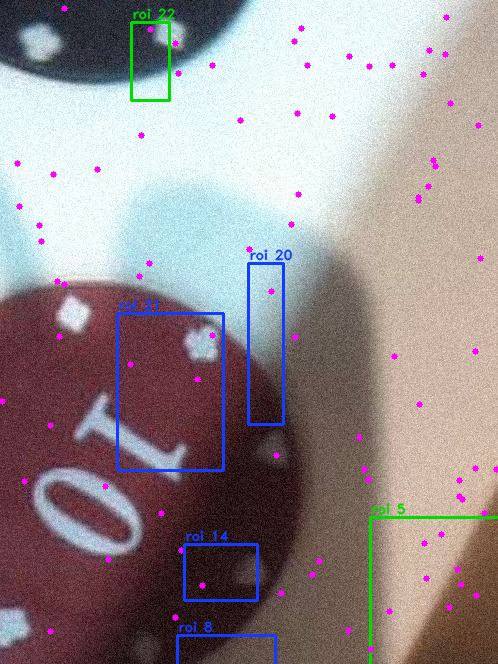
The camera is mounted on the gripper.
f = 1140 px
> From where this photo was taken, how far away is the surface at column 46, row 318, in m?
It's 0.112 m away.
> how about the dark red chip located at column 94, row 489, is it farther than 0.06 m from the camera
Yes.
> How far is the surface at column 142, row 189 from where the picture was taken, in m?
The surface at column 142, row 189 sits about 0.117 m away.
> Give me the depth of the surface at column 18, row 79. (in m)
Somewhere near 0.117 m.
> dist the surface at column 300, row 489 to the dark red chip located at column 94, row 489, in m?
Estimated: 0.020 m.
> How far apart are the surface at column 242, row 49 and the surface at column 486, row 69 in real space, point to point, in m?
I get 0.026 m.
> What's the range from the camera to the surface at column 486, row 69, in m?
It's about 0.125 m away.
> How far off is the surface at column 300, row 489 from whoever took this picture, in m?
Around 0.112 m.
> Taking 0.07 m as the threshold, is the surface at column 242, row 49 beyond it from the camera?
Yes.
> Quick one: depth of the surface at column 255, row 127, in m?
Around 0.120 m.
